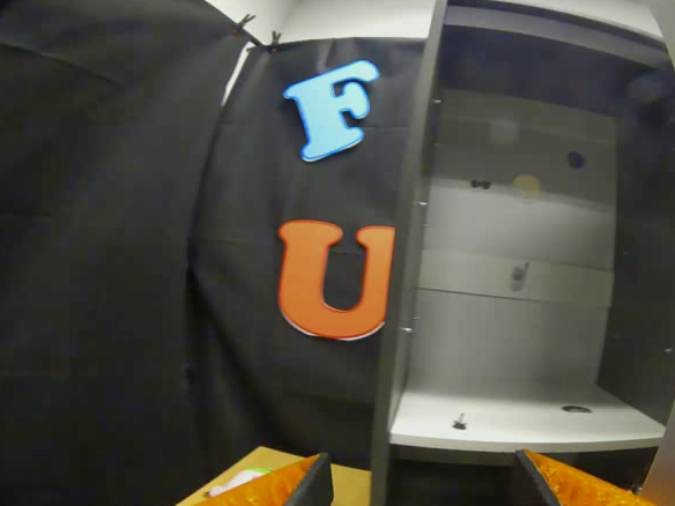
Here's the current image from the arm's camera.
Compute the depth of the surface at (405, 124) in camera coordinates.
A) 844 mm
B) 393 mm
A) 844 mm
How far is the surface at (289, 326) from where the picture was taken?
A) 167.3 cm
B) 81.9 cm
B) 81.9 cm
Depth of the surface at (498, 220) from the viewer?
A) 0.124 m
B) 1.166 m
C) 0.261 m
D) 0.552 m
D) 0.552 m
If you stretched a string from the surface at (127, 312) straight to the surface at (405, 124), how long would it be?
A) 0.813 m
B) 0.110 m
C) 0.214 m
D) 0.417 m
A) 0.813 m
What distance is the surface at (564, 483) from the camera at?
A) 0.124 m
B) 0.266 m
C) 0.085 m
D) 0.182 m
C) 0.085 m
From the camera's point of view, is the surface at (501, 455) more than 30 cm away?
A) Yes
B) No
A) Yes
